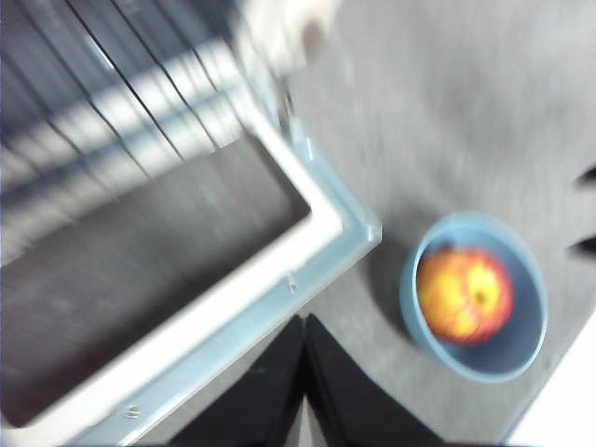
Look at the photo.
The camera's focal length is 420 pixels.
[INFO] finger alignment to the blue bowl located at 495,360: Right: 14.7 centimetres and down: 14.4 centimetres
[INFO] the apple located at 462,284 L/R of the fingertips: Right
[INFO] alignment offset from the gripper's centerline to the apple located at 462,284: Right: 11.7 centimetres and down: 8.3 centimetres
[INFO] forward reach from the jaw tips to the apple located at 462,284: 17.7 centimetres
